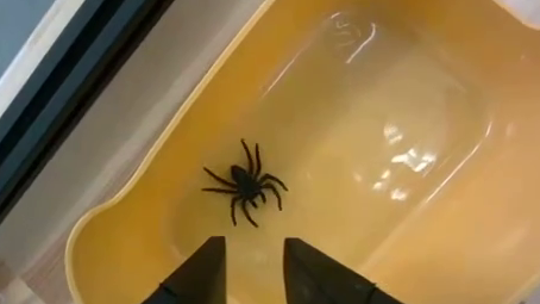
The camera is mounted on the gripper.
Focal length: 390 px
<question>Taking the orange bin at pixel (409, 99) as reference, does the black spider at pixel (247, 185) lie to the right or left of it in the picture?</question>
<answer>left</answer>
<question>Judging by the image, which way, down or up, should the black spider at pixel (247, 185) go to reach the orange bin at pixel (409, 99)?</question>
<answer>up</answer>
